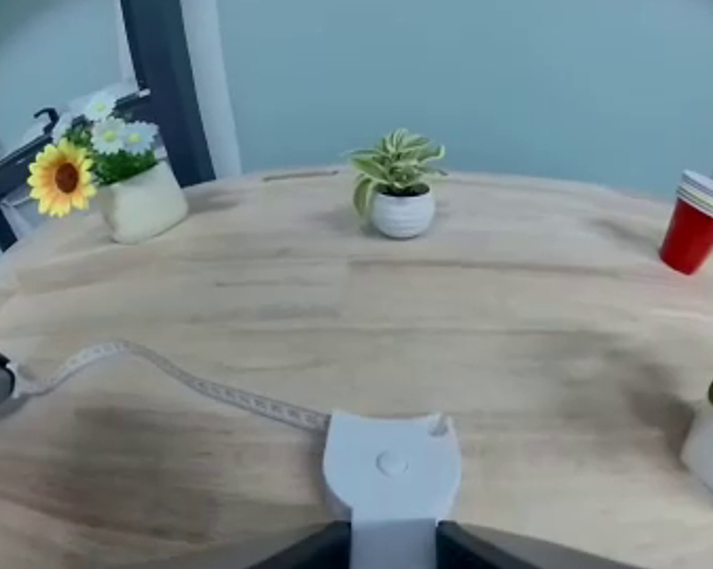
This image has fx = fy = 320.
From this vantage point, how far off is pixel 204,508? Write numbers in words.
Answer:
Five inches
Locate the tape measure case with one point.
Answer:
390,472
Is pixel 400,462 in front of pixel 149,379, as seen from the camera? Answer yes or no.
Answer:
Yes
